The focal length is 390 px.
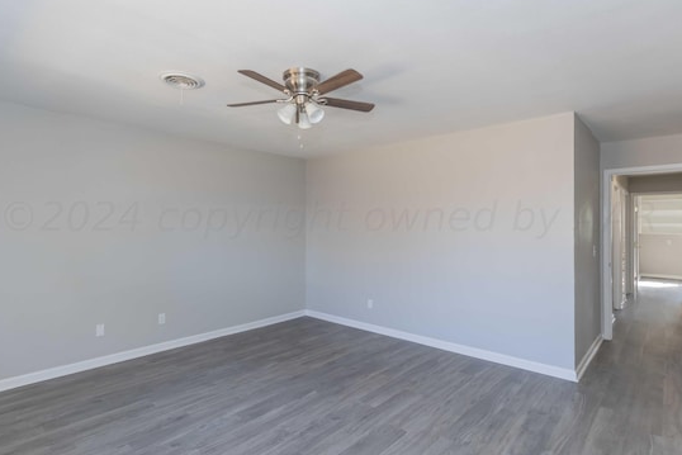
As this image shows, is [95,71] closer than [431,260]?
Yes

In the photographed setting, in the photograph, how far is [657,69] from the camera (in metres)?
2.65

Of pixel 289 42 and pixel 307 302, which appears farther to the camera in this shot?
pixel 307 302

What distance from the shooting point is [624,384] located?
3.70 meters

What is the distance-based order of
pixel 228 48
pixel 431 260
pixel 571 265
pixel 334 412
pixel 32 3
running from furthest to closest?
pixel 431 260 → pixel 571 265 → pixel 334 412 → pixel 228 48 → pixel 32 3

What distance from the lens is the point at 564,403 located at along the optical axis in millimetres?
3292

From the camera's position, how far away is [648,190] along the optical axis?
766 cm

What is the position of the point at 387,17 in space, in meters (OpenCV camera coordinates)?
(0.23, -1.07, 1.96)

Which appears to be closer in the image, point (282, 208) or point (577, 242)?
point (577, 242)

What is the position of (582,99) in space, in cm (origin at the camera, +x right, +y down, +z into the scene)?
(201, -107, 329)

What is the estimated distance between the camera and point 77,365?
3.79m

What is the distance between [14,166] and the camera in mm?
3390

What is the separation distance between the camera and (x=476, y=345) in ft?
14.5

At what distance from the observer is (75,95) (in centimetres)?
314

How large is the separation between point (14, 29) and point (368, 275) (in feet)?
14.3

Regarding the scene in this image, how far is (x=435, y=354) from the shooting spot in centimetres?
446

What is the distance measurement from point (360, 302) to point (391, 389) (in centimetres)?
202

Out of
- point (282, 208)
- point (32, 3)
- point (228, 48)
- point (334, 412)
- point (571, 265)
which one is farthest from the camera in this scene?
point (282, 208)

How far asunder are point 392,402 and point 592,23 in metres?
2.94

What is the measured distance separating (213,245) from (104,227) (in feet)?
4.30

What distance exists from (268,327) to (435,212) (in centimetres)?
280

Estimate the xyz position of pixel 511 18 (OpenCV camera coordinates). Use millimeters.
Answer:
(869, -1070, 1991)

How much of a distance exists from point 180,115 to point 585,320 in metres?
4.67
